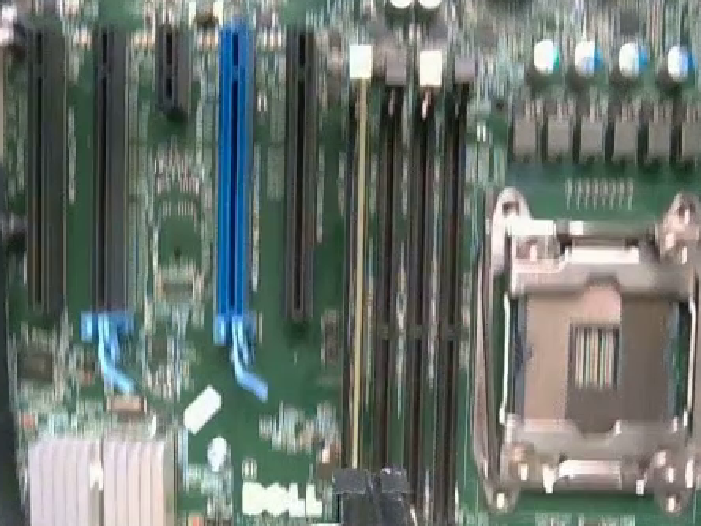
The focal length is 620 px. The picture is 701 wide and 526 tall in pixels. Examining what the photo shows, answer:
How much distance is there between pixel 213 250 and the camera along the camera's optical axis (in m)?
0.202

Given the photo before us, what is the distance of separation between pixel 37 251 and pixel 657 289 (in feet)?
0.645

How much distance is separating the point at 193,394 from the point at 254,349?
25mm

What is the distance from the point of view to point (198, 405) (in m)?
0.202

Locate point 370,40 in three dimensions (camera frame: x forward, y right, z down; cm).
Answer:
(20.1, 0.6, -7.1)

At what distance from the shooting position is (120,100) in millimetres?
198

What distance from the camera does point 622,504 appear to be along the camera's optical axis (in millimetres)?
204

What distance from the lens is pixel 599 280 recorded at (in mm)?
199

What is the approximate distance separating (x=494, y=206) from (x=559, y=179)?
0.89 inches

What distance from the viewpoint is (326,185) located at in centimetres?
20.1

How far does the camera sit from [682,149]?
0.196m

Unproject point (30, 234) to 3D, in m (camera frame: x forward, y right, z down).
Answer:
(0.194, -0.102, -0.009)

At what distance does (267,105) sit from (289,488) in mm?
126

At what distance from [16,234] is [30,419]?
0.062 meters

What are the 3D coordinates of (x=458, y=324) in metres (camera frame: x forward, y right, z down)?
(0.201, 0.035, 0.020)

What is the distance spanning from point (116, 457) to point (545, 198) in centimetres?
16.0

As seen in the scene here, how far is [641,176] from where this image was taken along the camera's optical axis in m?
0.202

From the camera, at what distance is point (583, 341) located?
200 millimetres
